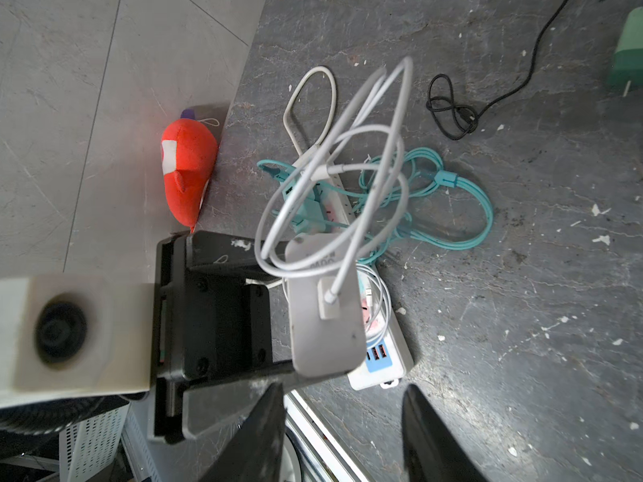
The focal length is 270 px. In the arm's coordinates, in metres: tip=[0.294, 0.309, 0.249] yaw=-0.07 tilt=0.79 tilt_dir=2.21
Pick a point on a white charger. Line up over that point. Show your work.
White charger: at (326, 309)
Where the gripper would land: (461, 309)
Offset right in the picture ~ -0.003 m
Offset up in the picture ~ 0.027 m
Picture right, in the arm's axes = (cos(yaw), sin(yaw)) = (cos(-0.07), sin(-0.07)) = (0.998, -0.070)
Picture up, in the arm's axes = (-sin(yaw), cos(yaw)) = (0.070, 0.998)
Move = offset right * picture right + offset up * picture up = -0.003 * (0.998, -0.070) + 0.027 * (0.070, 0.998) = (-0.001, 0.027) m
New position = tip + move = (0.294, 0.309) + (-0.001, 0.027) = (0.293, 0.336) m
Length of the move = sqrt((-0.001)**2 + 0.027**2) = 0.027 m
Lined up to begin with (within 0.02 m)? 0.027 >= 0.02, so no
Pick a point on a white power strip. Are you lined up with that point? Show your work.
White power strip: at (388, 367)
Where the gripper would land: (461, 309)
Offset right in the picture ~ -0.075 m
Offset up in the picture ~ -0.062 m
Picture right, in the arm's axes = (cos(yaw), sin(yaw)) = (cos(-0.07), sin(-0.07)) = (0.998, -0.070)
Picture up, in the arm's axes = (-sin(yaw), cos(yaw)) = (0.070, 0.998)
Move = offset right * picture right + offset up * picture up = -0.075 * (0.998, -0.070) + (-0.062) * (0.070, 0.998) = (-0.079, -0.057) m
New position = tip + move = (0.294, 0.309) + (-0.079, -0.057) = (0.215, 0.252) m
Length of the move = sqrt((-0.079)**2 + (-0.057)**2) = 0.097 m
Lined up (within 0.02 m)? 0.097 >= 0.02, so no
